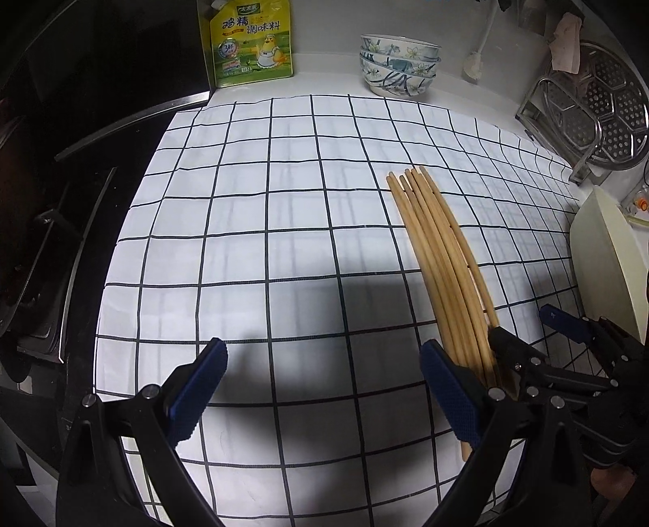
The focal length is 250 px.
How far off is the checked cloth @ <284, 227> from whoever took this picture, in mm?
178
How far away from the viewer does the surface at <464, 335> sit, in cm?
15.1
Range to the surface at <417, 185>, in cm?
20.8
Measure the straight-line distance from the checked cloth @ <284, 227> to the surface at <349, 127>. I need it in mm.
152
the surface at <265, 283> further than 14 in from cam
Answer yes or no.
No
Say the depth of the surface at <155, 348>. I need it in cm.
13.0
